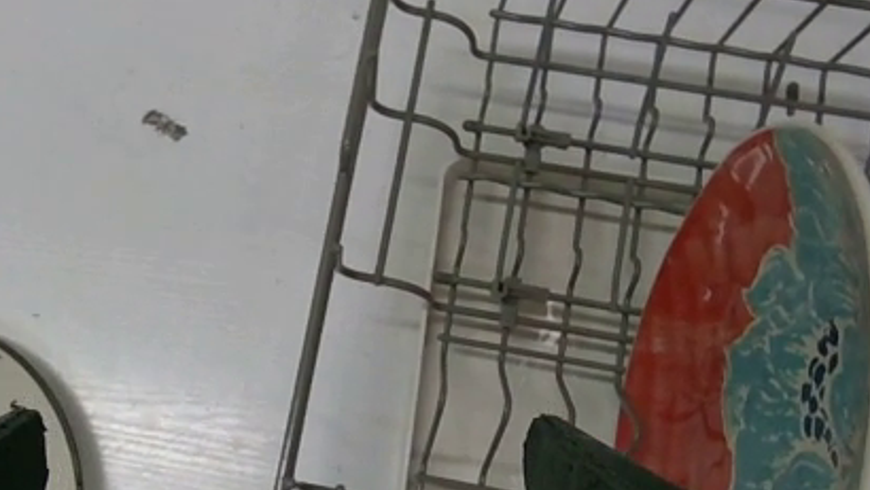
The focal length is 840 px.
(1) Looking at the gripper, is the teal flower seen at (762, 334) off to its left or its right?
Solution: right
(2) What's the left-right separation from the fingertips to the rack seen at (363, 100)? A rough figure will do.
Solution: 26 millimeters to the right
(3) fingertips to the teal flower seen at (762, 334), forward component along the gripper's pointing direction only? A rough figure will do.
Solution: roughly 112 millimeters
